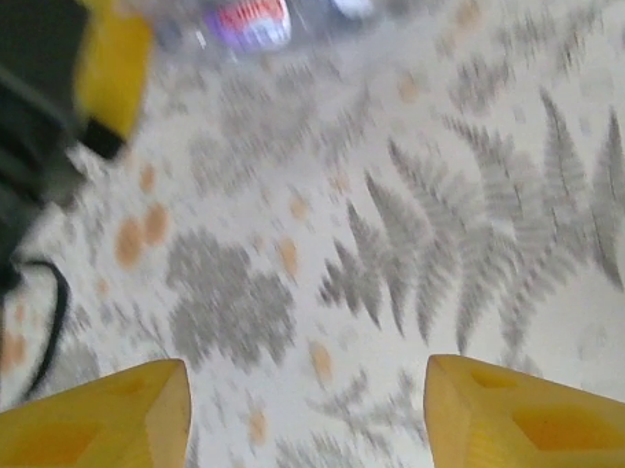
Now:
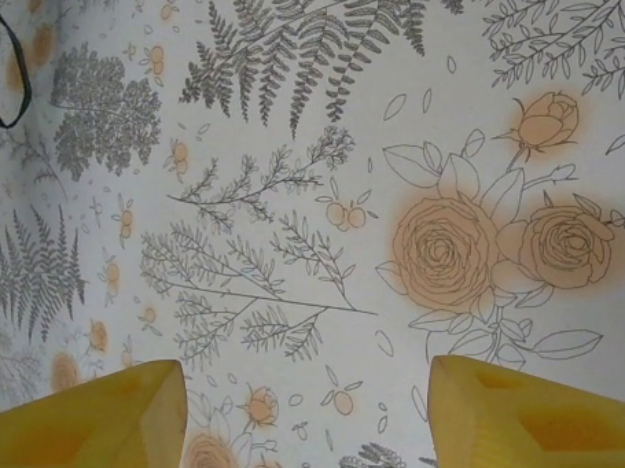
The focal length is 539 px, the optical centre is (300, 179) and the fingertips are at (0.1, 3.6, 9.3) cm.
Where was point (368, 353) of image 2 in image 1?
out of view
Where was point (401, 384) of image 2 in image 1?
out of view
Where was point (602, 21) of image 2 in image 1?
out of view
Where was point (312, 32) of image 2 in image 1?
[477, 250]
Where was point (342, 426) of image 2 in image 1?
out of view
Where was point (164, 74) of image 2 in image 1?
[297, 272]
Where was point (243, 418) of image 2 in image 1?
out of view
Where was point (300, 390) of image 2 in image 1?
out of view
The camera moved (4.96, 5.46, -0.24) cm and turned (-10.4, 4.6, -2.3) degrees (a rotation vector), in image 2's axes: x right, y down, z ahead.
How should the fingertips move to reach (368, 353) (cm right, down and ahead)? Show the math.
Same point in image 1: out of view, so can't triangulate
Estimated depth ≈ 21.2 cm
Right of the camera = (x − centre x) × depth / focal length = (368 − 300) × 21.2 / 539 = 2.7 cm
Down from the camera = (y − centre y) × depth / focal length = (353 − 179) × 21.2 / 539 = 6.8 cm
From the fingertips = (right, down, depth) − fingertips = (2.7, 6.8, 21.2) − (0.1, 3.6, 9.3) = (2.6, 3.2, 11.9) cm
Between the fingers? no
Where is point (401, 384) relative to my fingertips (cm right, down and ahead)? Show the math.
Same point in image 1: out of view, so can't triangulate
Estimated depth ≈ 20.2 cm
Right of the camera = (x − centre x) × depth / focal length = (401 − 300) × 20.2 / 539 = 3.8 cm
Down from the camera = (y − centre y) × depth / focal length = (384 − 179) × 20.2 / 539 = 7.7 cm
From the fingertips = (right, down, depth) − fingertips = (3.8, 7.7, 20.2) − (0.1, 3.6, 9.3) = (3.7, 4.1, 10.9) cm
Between the fingers? no
